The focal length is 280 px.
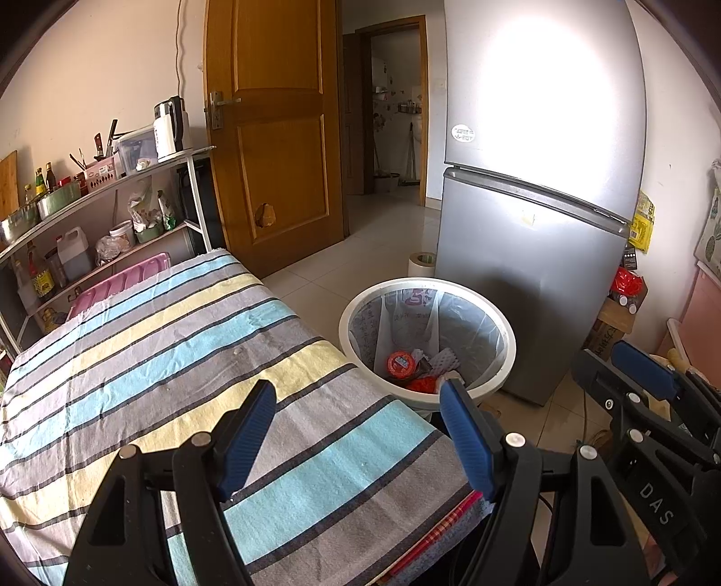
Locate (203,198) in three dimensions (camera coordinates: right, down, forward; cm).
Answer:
(-71.1, -51.8, 107.8)

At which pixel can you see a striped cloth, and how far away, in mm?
[180, 343], 284 mm

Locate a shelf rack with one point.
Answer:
[113, 212]

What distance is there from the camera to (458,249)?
2.249 ft

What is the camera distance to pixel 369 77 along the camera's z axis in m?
2.177

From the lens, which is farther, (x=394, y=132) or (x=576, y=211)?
(x=394, y=132)

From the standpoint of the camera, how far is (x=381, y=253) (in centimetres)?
164.5

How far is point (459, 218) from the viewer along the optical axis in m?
0.642

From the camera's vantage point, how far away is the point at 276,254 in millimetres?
1427

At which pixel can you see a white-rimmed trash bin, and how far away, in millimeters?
[424, 283], 453 millimeters

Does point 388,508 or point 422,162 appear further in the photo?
point 422,162

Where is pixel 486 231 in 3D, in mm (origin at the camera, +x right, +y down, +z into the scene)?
(317, -190, 605)

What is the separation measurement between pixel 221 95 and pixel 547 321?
1.427m

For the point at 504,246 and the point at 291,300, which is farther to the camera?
the point at 291,300

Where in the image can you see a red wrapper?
(422, 386)

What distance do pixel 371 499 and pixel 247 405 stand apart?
0.411ft

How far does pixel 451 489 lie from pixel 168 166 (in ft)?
4.062

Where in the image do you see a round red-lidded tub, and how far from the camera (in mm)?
[400, 364], 457 mm

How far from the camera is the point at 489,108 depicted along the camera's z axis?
0.445 meters

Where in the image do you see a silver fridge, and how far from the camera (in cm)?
(541, 226), 49.5 cm

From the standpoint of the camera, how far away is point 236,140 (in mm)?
980

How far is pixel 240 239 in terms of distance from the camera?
1.232 m

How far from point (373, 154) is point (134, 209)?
256.8 centimetres
